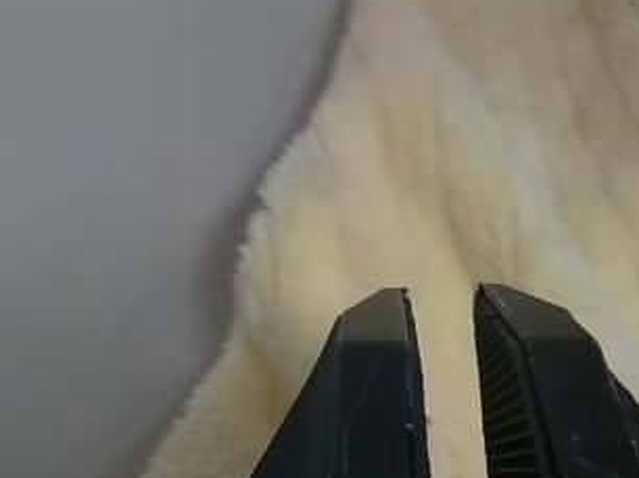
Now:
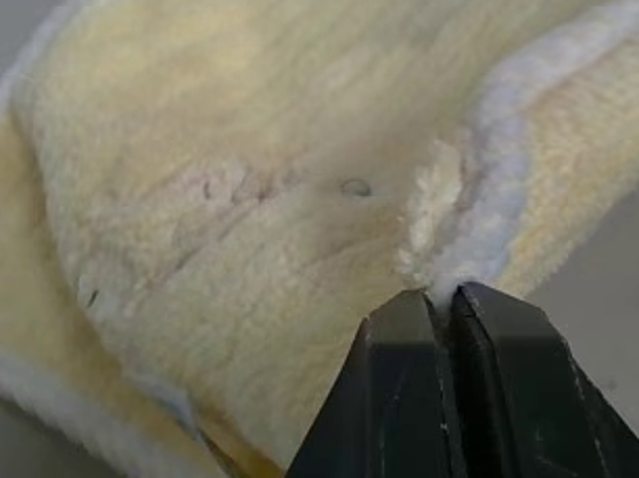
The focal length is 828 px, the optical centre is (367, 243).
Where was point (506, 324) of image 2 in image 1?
on the gripper
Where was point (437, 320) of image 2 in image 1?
on the gripper
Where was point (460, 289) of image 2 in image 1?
on the gripper
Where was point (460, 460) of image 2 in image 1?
on the gripper
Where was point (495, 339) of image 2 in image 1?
on the gripper
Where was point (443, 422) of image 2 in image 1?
on the gripper
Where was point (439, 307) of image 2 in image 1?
on the gripper
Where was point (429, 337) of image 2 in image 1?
on the gripper
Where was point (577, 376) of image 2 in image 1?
on the gripper
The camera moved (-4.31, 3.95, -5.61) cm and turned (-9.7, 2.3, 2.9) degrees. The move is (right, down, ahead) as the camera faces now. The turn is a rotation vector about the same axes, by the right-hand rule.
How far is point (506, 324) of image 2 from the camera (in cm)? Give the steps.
Match in image 1: it moves with the camera, so can't triangulate
Depth ≈ 8.1 cm
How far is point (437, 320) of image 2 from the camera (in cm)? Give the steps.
Match in image 1: it moves with the camera, so can't triangulate
Depth ≈ 8.9 cm
